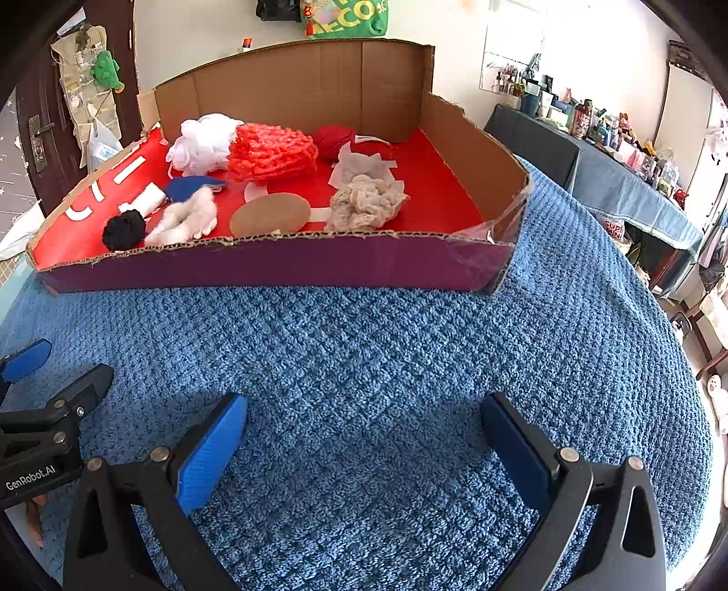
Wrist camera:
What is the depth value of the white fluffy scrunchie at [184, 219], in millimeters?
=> 165 millimeters or so.
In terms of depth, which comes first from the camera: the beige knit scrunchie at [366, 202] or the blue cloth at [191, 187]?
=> The beige knit scrunchie is closer to the camera.
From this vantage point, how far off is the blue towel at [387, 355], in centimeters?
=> I'd estimate 11.8 centimeters.
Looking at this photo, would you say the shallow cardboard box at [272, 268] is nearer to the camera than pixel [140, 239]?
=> yes
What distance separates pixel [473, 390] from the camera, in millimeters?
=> Around 108 millimeters.
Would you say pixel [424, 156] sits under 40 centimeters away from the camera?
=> yes
